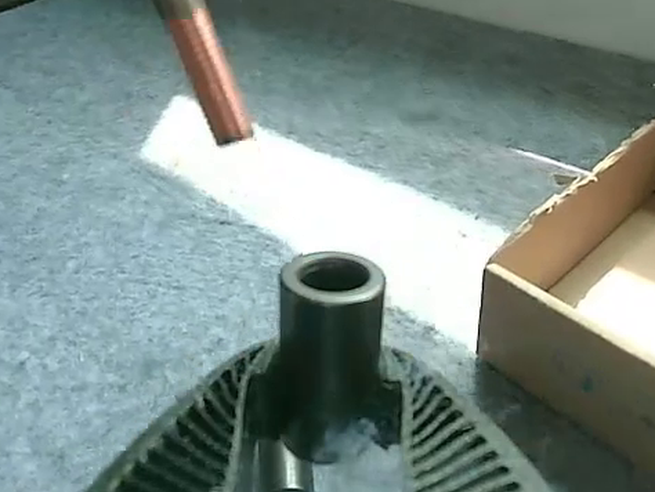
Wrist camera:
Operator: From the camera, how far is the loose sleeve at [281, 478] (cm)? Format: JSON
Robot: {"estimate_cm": 20.5}
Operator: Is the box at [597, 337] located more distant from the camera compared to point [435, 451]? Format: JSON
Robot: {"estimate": true}
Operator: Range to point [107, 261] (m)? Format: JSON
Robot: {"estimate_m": 0.320}
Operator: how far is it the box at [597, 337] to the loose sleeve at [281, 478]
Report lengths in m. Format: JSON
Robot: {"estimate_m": 0.111}
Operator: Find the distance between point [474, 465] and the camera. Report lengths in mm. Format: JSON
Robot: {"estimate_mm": 90}
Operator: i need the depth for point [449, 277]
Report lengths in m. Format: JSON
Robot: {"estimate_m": 0.287}
